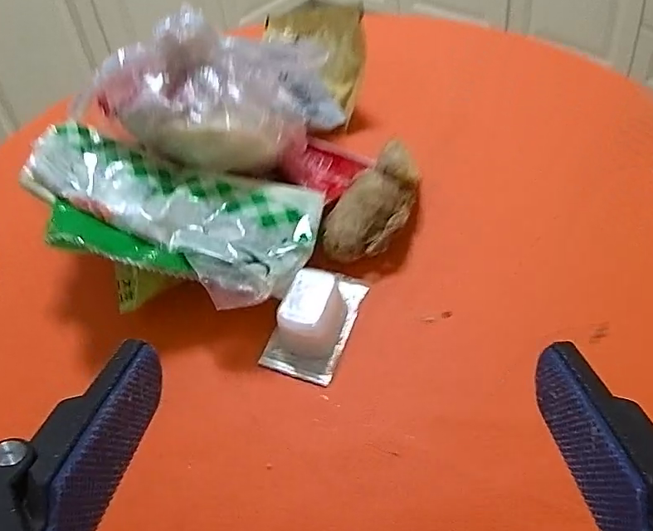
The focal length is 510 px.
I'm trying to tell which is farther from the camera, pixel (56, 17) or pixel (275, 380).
pixel (56, 17)
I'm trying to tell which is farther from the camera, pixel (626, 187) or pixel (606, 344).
pixel (626, 187)
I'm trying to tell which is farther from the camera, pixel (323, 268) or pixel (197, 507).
pixel (323, 268)
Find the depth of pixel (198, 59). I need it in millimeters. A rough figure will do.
224
